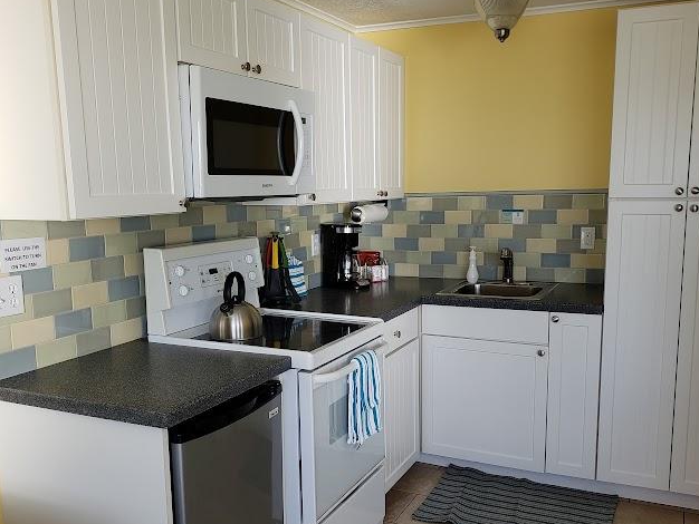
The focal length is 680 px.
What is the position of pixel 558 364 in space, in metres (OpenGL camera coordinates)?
(0.96, -0.47, -3.06)

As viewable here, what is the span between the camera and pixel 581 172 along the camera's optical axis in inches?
136

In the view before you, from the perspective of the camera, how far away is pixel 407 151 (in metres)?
3.90

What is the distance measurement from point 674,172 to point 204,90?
1.92 m

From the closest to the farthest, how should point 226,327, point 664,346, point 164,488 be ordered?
point 164,488 → point 226,327 → point 664,346

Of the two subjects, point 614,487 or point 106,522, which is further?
point 614,487

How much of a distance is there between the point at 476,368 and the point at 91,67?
7.02ft

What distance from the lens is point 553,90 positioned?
348cm

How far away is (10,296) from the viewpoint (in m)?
2.05

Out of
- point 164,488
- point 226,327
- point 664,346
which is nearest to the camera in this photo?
point 164,488

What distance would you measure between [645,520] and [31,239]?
8.86 feet

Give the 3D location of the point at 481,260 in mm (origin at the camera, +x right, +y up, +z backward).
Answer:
(731, 9, -3707)

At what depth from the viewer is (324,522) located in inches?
92.1

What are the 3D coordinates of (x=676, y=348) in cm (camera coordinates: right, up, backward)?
(141, -37, -286)

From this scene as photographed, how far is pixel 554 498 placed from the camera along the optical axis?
3.08 m

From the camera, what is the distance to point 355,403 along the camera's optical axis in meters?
2.47

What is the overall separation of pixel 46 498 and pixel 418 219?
8.11 feet

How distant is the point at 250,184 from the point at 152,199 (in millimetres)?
424

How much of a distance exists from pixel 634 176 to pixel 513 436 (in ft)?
4.35

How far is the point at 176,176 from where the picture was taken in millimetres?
2245

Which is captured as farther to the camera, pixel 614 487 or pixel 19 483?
pixel 614 487

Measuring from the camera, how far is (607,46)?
3.36m

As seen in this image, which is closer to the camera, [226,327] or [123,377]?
[123,377]
